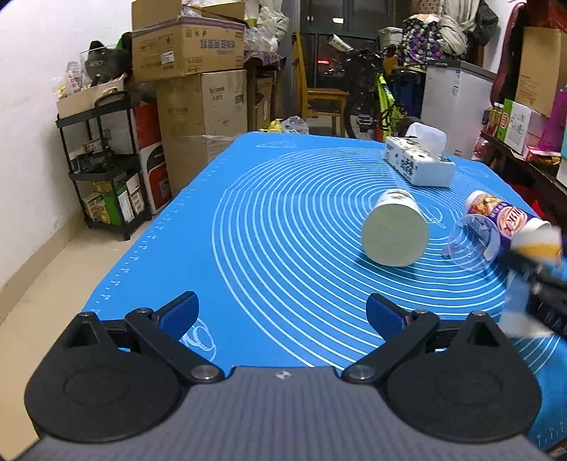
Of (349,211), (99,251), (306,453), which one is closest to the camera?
(306,453)

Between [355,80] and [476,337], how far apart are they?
169.2 cm

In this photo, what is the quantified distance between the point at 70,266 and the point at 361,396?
1237mm

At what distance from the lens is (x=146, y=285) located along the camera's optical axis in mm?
226

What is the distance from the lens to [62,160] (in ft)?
2.753

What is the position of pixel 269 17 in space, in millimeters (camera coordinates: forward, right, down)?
(1437, -104, -1527)

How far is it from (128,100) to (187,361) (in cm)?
112.2

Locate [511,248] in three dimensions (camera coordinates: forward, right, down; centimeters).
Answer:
(21.3, 25.1, 1.8)

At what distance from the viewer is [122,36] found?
0.708 meters

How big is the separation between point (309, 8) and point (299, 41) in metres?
1.360

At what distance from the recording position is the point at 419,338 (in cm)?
7.2

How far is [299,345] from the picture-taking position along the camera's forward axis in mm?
185

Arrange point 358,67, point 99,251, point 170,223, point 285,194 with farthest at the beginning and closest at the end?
1. point 358,67
2. point 99,251
3. point 285,194
4. point 170,223

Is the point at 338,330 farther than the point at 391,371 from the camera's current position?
Yes

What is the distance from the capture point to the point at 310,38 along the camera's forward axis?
2505 millimetres

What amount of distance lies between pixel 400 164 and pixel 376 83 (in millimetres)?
1206

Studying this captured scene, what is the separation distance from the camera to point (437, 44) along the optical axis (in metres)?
1.379

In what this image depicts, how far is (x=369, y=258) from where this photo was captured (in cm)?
26.0

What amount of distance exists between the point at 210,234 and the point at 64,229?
1.157 metres

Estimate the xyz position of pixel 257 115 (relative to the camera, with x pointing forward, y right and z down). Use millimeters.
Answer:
(1501, -167, -710)

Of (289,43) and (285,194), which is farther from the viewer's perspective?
(289,43)

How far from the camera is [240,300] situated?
0.719ft
